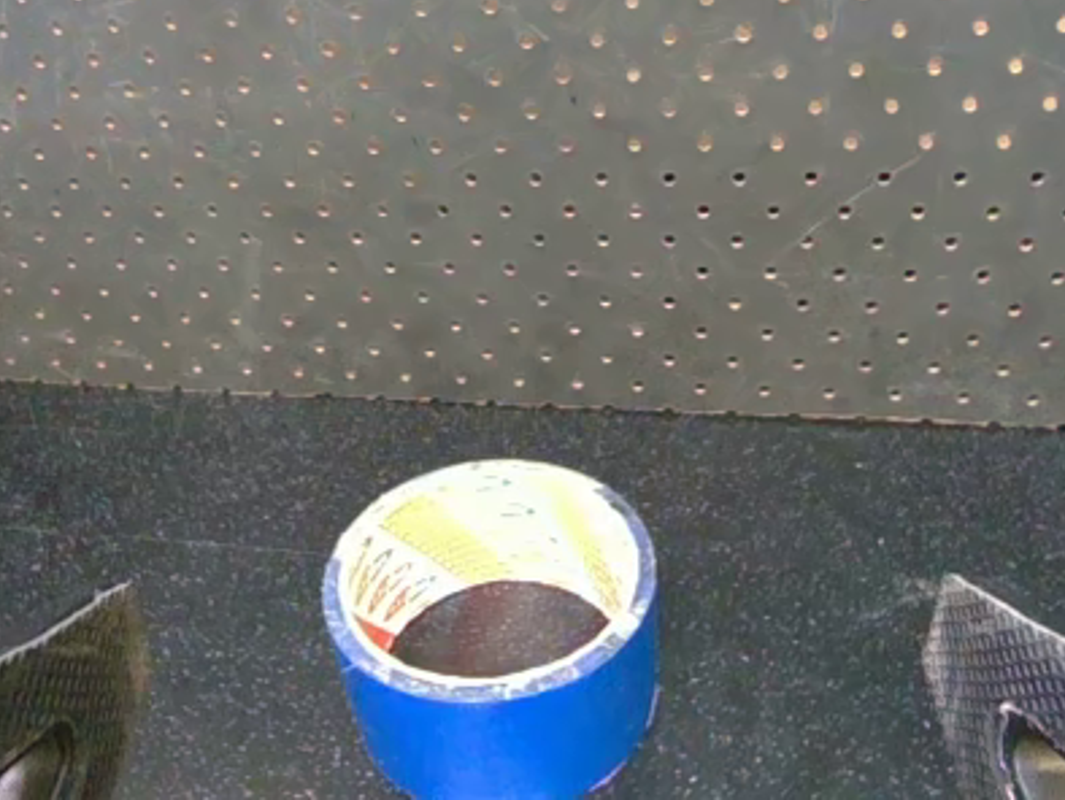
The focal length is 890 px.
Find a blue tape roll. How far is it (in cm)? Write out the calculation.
Position in the image: (531, 733)
Opposite edges: (331, 633), (655, 627)
Apparent size = √((655 - 331)² + (633 - 627)²) = 324 px
Actual size ≈ 8.4 cm
Depth = focal length × actual size / apparent size = 890 × 8.4 / 324 = 23.1 cm
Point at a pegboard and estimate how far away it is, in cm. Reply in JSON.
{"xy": [844, 122], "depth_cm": 31.1}
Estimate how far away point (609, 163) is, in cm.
33.5
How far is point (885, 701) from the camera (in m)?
0.253
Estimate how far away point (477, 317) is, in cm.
37.4
